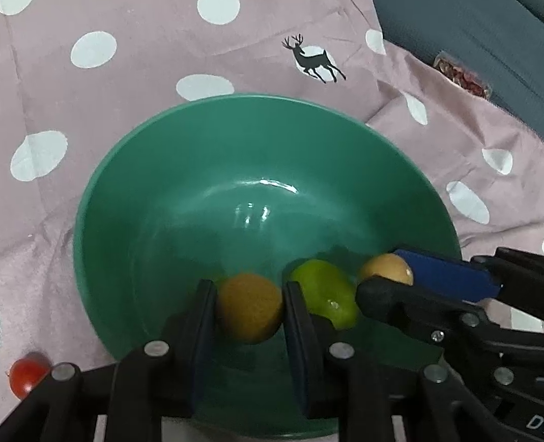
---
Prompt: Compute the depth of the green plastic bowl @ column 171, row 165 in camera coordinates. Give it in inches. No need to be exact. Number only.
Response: 8

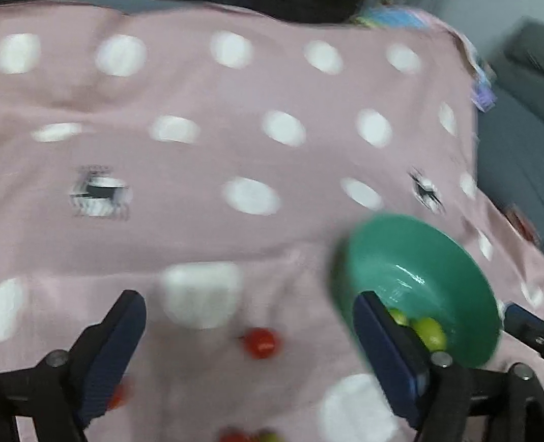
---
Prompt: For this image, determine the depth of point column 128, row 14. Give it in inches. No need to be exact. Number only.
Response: 16

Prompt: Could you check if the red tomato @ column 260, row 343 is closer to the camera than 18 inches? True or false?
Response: True

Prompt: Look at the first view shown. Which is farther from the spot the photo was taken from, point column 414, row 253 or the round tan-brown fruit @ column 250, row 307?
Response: point column 414, row 253

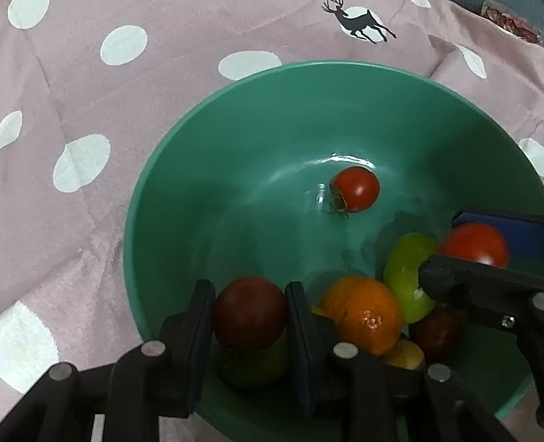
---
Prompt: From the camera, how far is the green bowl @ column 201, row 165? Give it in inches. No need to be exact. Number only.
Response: 7

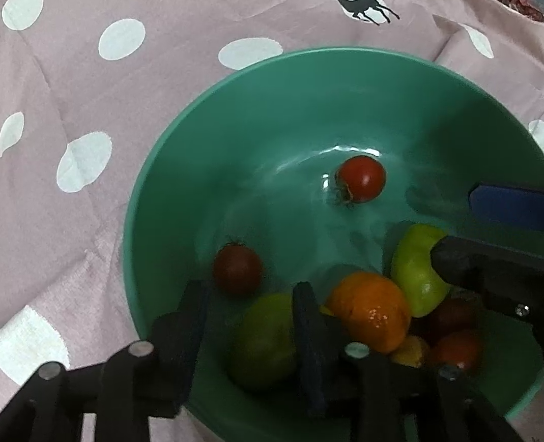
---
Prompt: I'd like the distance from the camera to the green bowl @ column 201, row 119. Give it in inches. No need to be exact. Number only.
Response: 6

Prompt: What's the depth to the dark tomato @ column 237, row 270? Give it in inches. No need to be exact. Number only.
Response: 6

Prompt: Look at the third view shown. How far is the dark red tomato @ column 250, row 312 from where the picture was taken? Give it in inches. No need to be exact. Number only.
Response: 4

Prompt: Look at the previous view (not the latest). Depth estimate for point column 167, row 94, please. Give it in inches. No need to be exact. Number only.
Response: 11

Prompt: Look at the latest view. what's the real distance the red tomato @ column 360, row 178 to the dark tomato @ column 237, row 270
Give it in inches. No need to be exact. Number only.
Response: 4

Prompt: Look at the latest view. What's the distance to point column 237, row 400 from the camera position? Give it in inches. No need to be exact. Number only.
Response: 4

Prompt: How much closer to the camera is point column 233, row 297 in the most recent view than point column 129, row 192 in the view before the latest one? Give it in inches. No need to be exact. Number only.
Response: 2

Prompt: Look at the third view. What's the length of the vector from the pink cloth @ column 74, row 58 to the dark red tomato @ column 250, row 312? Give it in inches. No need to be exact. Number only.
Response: 16

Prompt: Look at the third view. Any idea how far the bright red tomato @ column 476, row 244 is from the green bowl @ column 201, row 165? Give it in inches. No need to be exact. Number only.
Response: 6

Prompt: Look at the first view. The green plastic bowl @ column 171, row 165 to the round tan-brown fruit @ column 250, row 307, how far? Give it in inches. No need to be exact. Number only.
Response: 5

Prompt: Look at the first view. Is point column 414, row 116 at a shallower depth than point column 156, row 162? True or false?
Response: False

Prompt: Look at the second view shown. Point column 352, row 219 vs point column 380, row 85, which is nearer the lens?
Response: point column 352, row 219

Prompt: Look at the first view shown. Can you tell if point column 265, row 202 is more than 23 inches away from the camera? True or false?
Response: False

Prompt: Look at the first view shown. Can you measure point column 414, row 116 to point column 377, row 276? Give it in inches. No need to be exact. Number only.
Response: 15

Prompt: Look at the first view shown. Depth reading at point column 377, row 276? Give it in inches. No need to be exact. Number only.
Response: 5

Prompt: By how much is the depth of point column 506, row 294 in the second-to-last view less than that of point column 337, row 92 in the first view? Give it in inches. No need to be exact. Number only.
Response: 13

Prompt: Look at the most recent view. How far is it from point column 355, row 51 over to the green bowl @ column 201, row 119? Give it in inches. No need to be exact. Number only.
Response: 4

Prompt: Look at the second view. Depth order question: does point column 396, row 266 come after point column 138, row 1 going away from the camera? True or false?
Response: False

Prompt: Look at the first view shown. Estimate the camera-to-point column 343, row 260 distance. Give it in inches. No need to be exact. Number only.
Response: 9

